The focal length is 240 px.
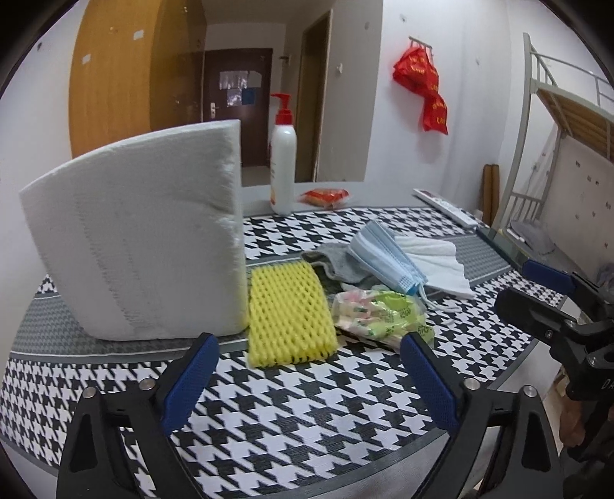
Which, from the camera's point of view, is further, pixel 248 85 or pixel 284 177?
pixel 248 85

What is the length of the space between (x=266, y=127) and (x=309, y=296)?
3796mm

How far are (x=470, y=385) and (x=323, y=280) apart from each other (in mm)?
205

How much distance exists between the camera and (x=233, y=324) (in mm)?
180

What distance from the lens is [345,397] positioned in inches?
6.01

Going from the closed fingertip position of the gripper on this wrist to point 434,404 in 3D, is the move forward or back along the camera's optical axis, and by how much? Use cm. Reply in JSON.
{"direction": "back", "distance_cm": 6.3}

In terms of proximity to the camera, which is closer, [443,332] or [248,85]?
[443,332]

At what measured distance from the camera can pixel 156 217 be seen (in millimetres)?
113

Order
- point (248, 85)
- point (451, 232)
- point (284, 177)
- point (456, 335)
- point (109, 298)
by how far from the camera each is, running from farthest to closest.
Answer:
point (248, 85)
point (451, 232)
point (284, 177)
point (456, 335)
point (109, 298)

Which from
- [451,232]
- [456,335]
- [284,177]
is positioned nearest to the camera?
[456,335]

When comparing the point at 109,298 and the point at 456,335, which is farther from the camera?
the point at 456,335

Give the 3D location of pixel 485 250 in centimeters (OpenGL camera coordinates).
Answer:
(33.2, 3.2, -35.4)

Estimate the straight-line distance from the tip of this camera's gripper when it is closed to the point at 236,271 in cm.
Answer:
6.2

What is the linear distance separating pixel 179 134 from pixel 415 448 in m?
0.239

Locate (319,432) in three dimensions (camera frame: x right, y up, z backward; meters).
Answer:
(0.007, -0.111, -0.131)

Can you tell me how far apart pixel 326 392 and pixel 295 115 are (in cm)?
294.8

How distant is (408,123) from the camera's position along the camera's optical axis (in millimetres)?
1220

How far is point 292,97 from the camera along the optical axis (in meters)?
2.411

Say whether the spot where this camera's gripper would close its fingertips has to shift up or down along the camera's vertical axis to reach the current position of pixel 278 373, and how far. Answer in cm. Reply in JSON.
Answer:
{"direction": "down", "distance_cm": 4.7}

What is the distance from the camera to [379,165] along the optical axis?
1363 millimetres

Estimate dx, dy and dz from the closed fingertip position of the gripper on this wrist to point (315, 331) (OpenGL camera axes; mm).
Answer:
(5, -15, -47)

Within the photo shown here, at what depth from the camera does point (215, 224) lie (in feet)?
0.419

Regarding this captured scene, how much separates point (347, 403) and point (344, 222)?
0.939ft

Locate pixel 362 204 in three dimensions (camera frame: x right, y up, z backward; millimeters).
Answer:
(106, 123, -447)

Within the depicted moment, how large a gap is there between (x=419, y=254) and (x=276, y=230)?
20.8cm

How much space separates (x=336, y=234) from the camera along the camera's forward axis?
34.3 centimetres

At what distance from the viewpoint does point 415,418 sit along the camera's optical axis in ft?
0.448
